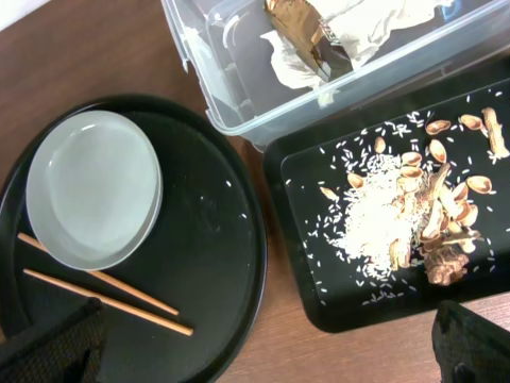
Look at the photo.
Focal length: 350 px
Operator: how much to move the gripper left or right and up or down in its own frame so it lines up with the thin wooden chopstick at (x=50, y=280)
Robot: left: 0.273 m and down: 0.207 m
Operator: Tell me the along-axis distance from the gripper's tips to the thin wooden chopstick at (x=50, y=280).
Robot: roughly 0.267 m
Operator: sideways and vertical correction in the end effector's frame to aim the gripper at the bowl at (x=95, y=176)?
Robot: left: 0.215 m and down: 0.088 m
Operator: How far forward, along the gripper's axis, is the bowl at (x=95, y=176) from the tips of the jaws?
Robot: roughly 0.319 m
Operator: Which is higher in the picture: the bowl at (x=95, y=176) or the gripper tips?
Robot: the bowl at (x=95, y=176)
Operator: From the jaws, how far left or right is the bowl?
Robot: left: 0.215 m
